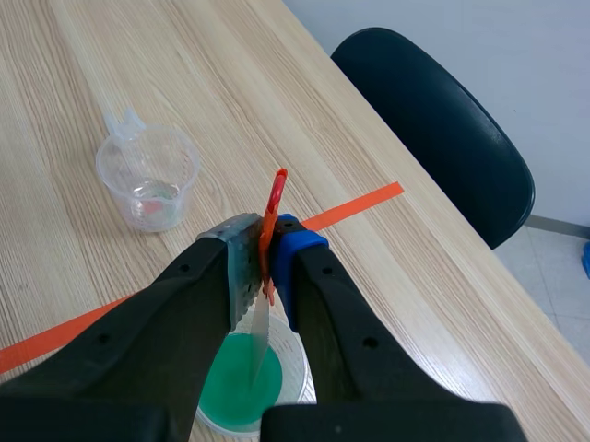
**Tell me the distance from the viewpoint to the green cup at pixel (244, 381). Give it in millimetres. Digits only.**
338

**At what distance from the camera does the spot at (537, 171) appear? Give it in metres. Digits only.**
1.28

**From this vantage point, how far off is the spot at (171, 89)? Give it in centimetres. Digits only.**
51

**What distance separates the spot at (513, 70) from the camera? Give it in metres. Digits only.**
0.96

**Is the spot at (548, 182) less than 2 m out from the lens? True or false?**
True

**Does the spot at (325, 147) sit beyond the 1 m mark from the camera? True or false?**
False

